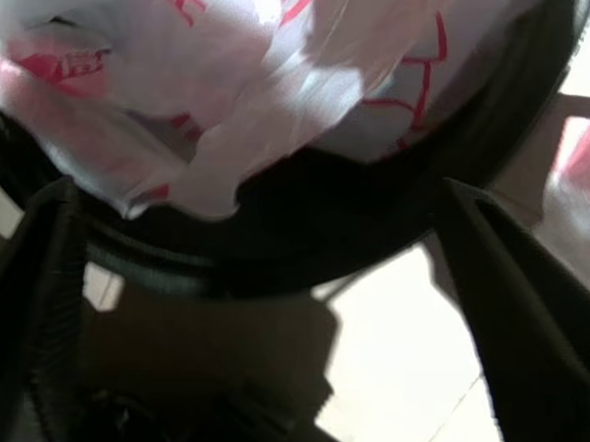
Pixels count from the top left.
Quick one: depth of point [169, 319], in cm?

56.5 centimetres

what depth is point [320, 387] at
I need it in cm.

52.8 centimetres

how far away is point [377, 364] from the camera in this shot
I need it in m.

0.511 metres

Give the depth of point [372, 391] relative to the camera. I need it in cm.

51.5 centimetres

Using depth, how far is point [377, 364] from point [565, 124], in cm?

22.0 centimetres

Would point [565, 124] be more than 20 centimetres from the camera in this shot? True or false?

True

